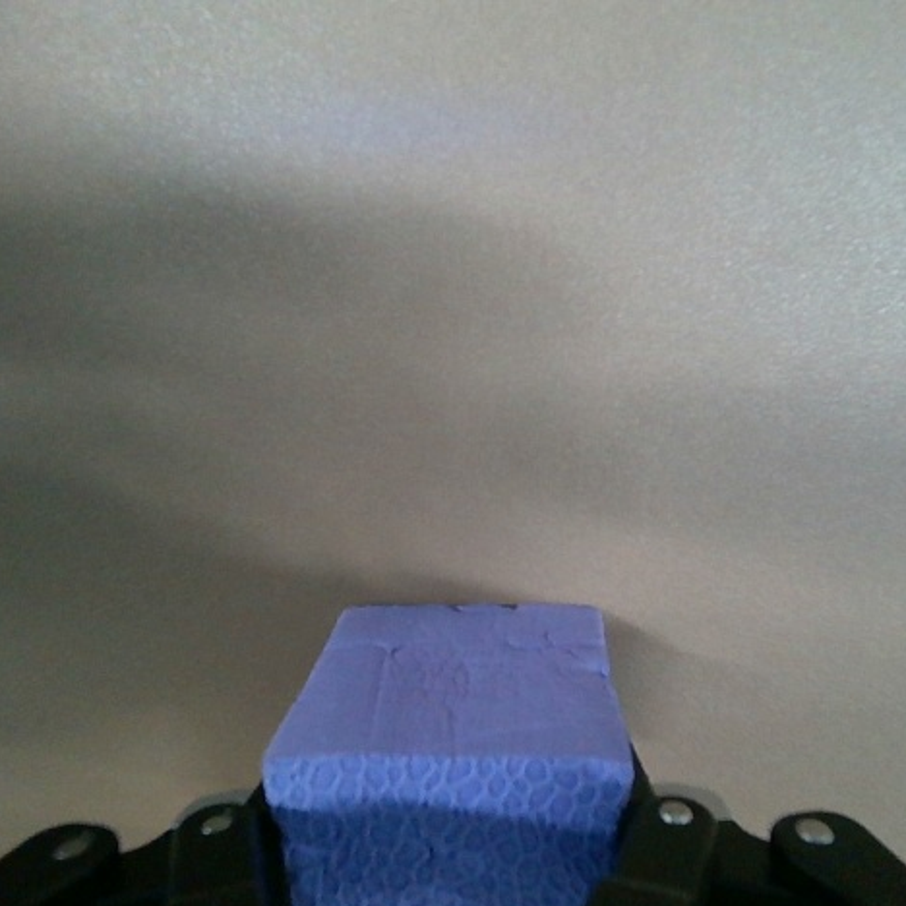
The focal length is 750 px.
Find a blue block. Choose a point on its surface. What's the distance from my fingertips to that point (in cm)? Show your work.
Where the fingertips would meet: pixel (464, 740), depth ≈ 16.4 cm
Blue block: pixel (452, 769), depth ≈ 11.1 cm
Ahead = object depth − fingertip depth = 11.1 − 16.4 = -5.3 cm
Right of the fingertips ≈ 0.2 cm
Down from the fingertips ≈ -1.5 cm
Total distance = √(ahead² + right² + down²) = √((-5.3)² + 0.2² + (-1.5)²) = 5.5 cm
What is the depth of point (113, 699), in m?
0.181
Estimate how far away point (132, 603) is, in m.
0.174
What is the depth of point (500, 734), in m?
0.117
